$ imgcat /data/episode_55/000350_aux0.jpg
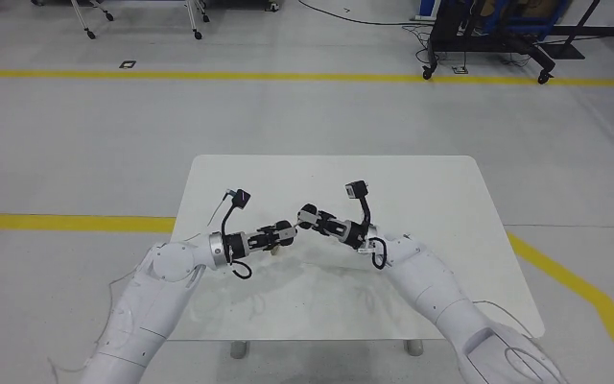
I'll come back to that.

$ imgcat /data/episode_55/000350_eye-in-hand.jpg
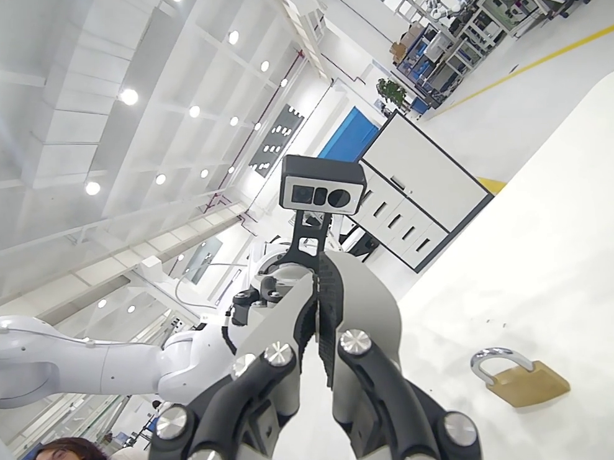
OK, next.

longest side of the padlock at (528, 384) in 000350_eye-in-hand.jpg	6.2 centimetres.
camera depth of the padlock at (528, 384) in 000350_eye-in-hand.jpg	20.3 centimetres.
